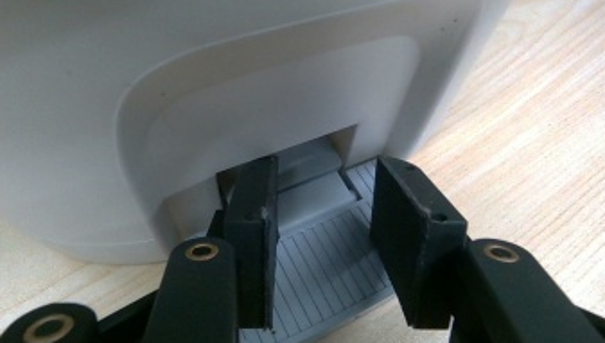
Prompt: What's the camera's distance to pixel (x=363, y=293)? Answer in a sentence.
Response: From the viewpoint of this photo, pixel (x=363, y=293) is 94mm away.

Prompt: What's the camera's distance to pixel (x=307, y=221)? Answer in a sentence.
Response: From the viewpoint of this photo, pixel (x=307, y=221) is 101mm away.

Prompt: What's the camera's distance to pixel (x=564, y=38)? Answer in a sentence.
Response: From the viewpoint of this photo, pixel (x=564, y=38) is 192mm away.

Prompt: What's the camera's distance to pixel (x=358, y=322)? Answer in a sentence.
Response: From the viewpoint of this photo, pixel (x=358, y=322) is 100mm away.

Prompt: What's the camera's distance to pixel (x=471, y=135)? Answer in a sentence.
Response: From the viewpoint of this photo, pixel (x=471, y=135) is 151mm away.

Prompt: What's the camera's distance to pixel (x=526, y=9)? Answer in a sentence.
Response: From the viewpoint of this photo, pixel (x=526, y=9) is 205mm away.

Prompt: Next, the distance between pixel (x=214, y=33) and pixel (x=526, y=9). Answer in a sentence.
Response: From pixel (x=214, y=33) to pixel (x=526, y=9) it is 209mm.

